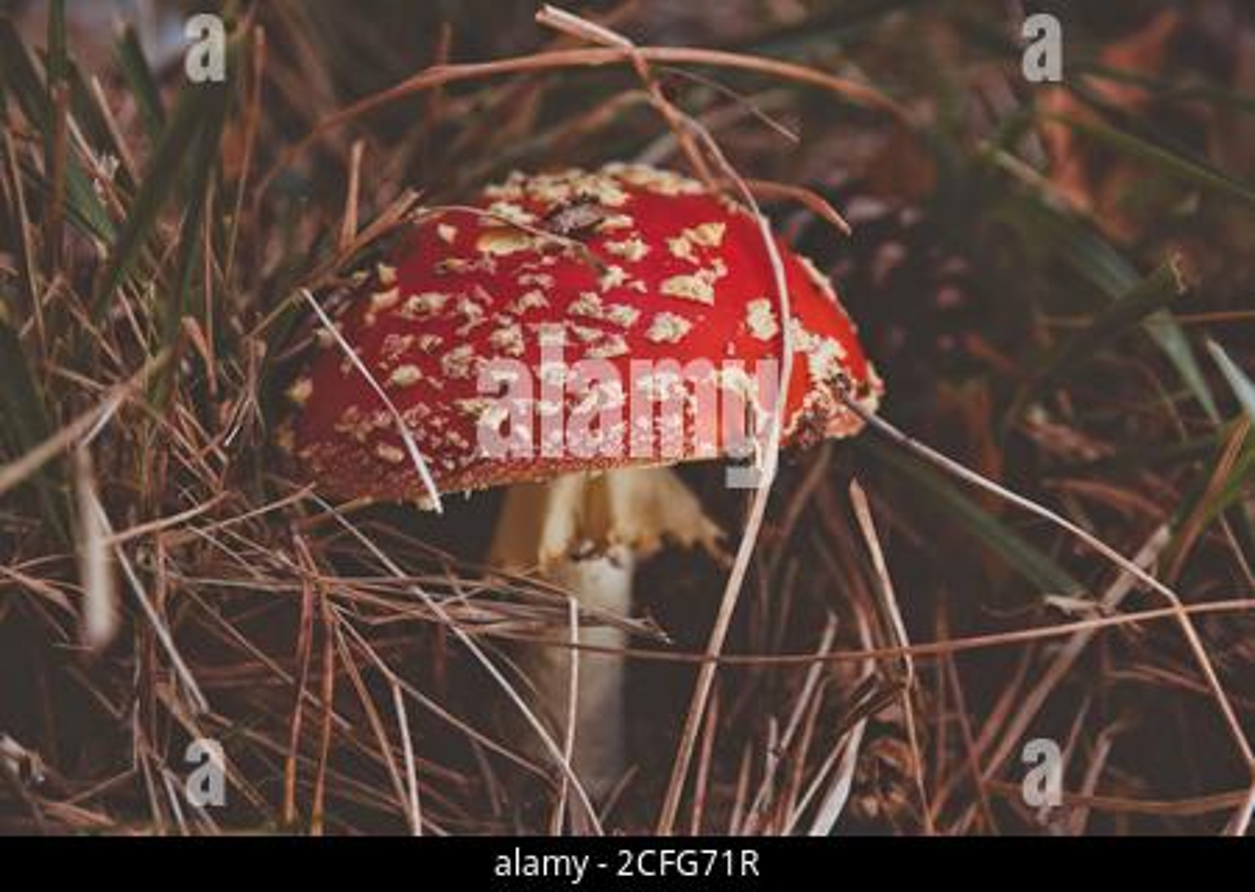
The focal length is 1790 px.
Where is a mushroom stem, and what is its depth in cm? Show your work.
Location: (601, 583)
Endpoints: (589, 793), (606, 472)
Apparent span = √((606 − 589)² + (793 − 472)²) = 321 px
Actual span ≈ 6.4 cm
Depth = focal length × actual span ÷ apparent span = 1790 × 6.4 ÷ 321 = 35.7 cm
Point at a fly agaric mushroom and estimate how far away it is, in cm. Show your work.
Location: (578, 383)
Endpoints: (344, 494), (796, 255)
Apparent span = √((796 − 344)² + (494 − 255)²) = 511 px
Actual span ≈ 8.8 cm
Depth = focal length × actual span ÷ apparent span = 1790 × 8.8 ÷ 511 = 30.8 cm
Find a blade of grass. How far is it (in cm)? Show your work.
Location: (160, 182)
Endpoints: (96, 316), (210, 85)
Apparent span = √((210 − 96)² + (316 − 85)²) = 258 px
Actual span ≈ 4.1 cm
Depth = focal length × actual span ÷ apparent span = 1790 × 4.1 ÷ 258 = 28.4 cm
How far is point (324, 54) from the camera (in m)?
0.47
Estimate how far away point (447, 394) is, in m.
0.30
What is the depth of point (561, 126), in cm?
40.6
